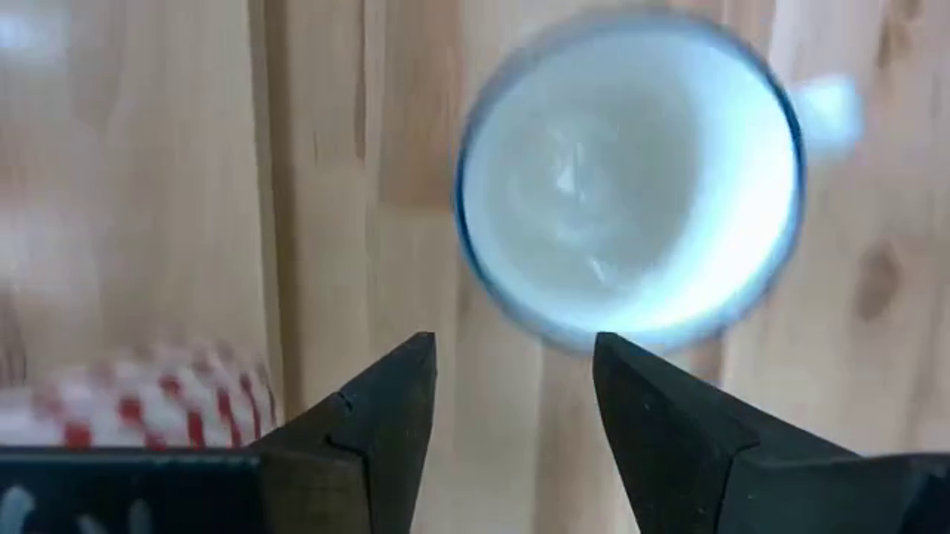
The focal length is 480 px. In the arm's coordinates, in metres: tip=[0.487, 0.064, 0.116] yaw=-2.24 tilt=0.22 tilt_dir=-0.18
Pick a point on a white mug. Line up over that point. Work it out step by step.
White mug: pixel (591, 202)
Where the gripper would land: (527, 271)
Gap right in the image ≈ 0.029 m
Gap up in the image ≈ 0.032 m
Image right, in the arm's axes = (cos(yaw), sin(yaw)) = (cos(-2.24), sin(-2.24)) = (-0.620, -0.784)
Image up, in the arm's axes = (-sin(yaw), cos(yaw)) = (0.784, -0.620)
Move = gap right · image right + gap up · image up = 0.029 · (-0.620, -0.784) + 0.032 · (0.784, -0.620) = (0.007, -0.043) m
New position = tip + move = (0.487, 0.064) + (0.007, -0.043) = (0.494, 0.021) m
Distance to move = √(0.007² + (-0.043)²) = 0.044 m
Lined up already (within 0.02 m)? 0.044 ≥ 0.02, so no
